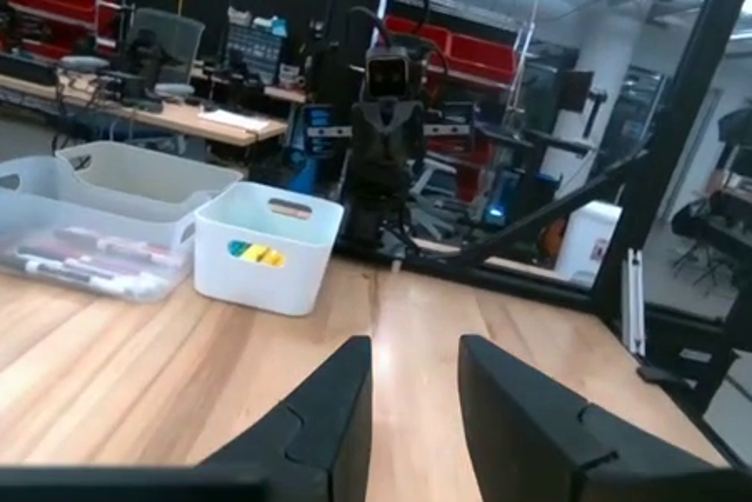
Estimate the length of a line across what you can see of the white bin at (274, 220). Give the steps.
Physical size ≈ 12.7 cm
Opposite edges: (198, 231), (327, 263)
Apparent size = √((327 − 198)² + (263 − 231)²) = 133 px
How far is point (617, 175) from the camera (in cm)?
71.6
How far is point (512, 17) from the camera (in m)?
4.361
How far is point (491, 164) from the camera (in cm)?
416.3
